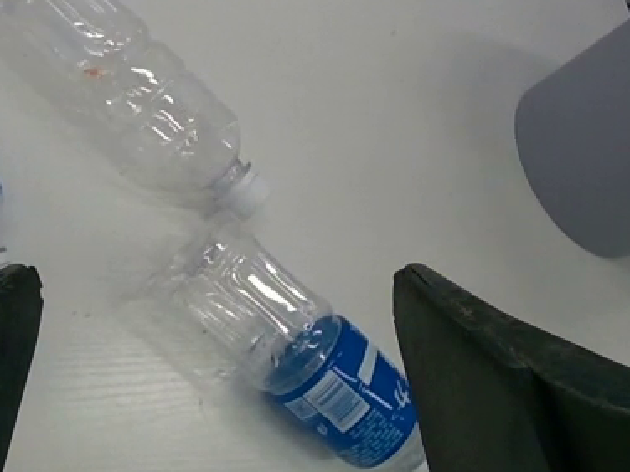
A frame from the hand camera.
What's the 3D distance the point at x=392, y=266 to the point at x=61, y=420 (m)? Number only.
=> 0.258
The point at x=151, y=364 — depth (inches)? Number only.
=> 14.2
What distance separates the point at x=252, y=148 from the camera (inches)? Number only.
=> 17.7
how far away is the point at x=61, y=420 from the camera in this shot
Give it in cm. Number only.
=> 32.3
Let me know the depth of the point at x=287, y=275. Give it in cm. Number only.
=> 43.0
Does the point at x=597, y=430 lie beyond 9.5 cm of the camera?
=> no
